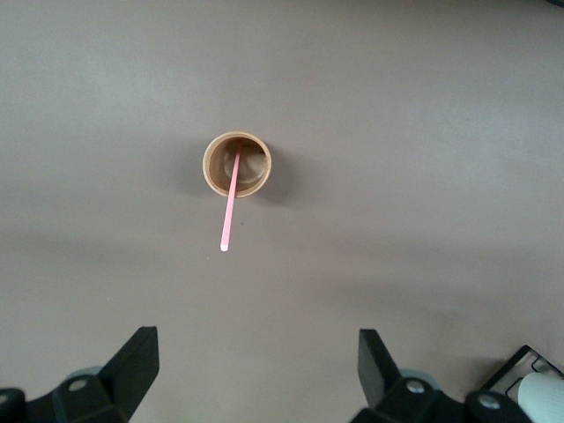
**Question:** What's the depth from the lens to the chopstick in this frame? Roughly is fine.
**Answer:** By my estimate, the chopstick is 38 centimetres from the camera.

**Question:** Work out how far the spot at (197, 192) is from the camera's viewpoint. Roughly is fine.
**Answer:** The spot at (197, 192) lies at roughly 54 centimetres from the camera.

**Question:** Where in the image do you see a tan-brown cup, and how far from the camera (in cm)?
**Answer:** (253, 168), 53 centimetres

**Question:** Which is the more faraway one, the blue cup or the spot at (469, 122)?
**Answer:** This photo doesn't show any blue cup.

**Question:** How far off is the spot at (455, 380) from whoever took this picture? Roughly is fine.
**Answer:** Along the camera's viewing axis, the spot at (455, 380) is 60 centimetres out.

